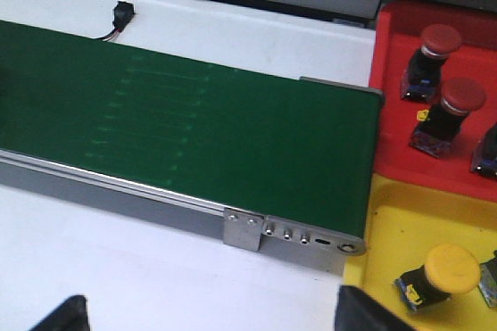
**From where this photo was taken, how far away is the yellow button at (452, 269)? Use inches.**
Somewhere near 12.4 inches.

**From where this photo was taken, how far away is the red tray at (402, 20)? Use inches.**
Somewhere near 20.7 inches.

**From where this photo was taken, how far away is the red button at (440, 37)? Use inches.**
Somewhere near 16.9 inches.

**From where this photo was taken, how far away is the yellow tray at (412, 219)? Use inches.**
Somewhere near 16.5 inches.

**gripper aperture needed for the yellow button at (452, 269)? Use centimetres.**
It measures about 3.7 centimetres.

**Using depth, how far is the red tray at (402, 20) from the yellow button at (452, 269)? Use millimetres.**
342 millimetres or so.

